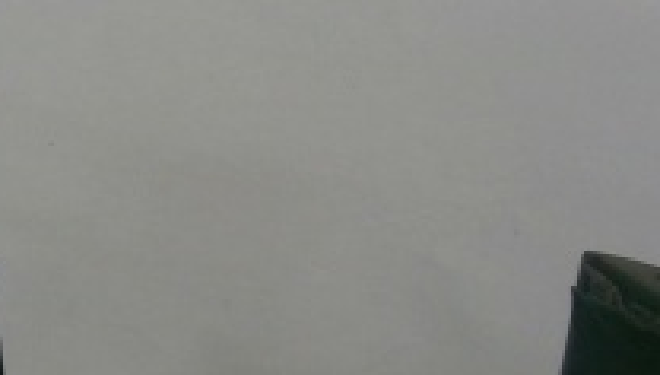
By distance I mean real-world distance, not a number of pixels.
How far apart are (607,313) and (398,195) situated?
8.9 cm

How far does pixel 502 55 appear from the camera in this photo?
8.64 inches

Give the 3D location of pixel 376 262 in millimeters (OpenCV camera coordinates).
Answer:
(10, 17, 162)

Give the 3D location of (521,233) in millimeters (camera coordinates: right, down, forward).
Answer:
(46, 12, 176)

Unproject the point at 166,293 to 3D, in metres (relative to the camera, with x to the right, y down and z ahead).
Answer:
(-0.036, 0.023, 0.146)

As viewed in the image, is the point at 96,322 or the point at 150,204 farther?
the point at 150,204

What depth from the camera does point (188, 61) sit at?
0.19m

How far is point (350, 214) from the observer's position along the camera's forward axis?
170 millimetres

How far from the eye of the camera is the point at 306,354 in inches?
5.64

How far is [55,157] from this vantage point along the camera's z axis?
164mm

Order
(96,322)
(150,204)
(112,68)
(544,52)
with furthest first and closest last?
(544,52) → (112,68) → (150,204) → (96,322)

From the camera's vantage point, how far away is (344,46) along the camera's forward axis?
0.688ft

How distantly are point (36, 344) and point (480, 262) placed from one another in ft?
0.33

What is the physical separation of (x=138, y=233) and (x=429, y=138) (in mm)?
82

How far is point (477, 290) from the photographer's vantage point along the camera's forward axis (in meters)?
0.16

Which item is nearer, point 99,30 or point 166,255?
point 166,255

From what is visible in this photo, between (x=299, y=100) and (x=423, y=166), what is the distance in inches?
1.48

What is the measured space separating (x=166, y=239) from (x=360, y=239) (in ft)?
0.15

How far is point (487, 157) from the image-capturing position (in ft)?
0.63

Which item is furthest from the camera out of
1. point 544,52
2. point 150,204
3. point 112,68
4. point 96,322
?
point 544,52

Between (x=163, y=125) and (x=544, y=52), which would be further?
(x=544, y=52)

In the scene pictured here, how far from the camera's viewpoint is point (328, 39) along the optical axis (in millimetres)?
210

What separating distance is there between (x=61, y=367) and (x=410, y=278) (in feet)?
0.26
